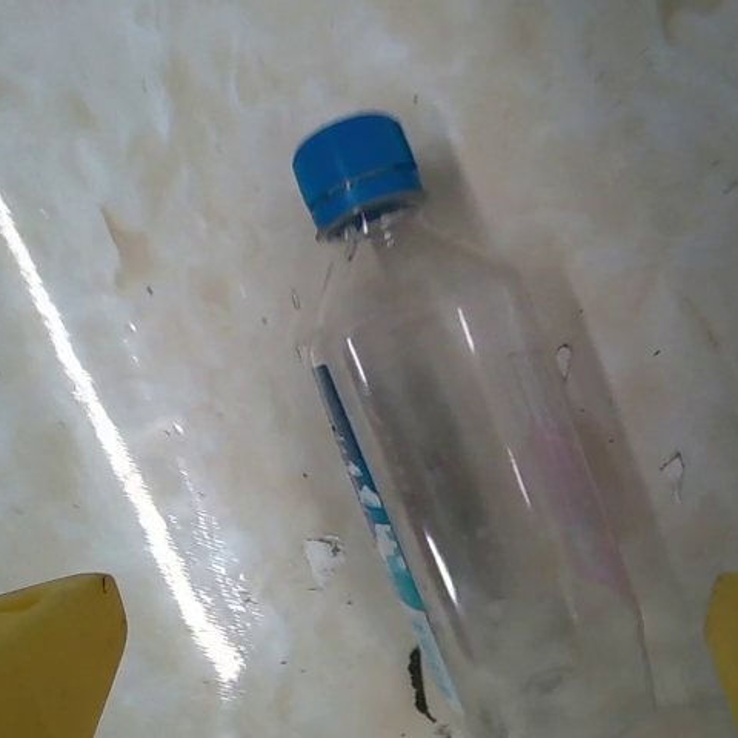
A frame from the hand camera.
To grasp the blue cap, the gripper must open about 0.029m.
